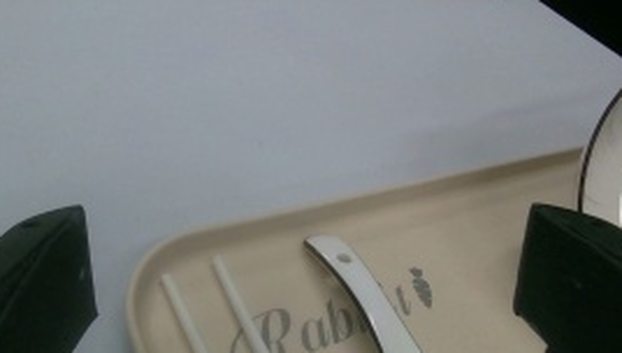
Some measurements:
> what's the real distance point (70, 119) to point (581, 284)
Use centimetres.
The distance is about 21.6 centimetres.
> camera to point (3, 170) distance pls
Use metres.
Approximately 0.193 metres.
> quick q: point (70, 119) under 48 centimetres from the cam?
Yes
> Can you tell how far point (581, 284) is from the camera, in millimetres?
I'd estimate 85 millimetres.
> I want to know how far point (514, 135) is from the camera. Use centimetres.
It's 36.5 centimetres away.
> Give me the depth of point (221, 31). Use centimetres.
Its depth is about 33.5 centimetres.
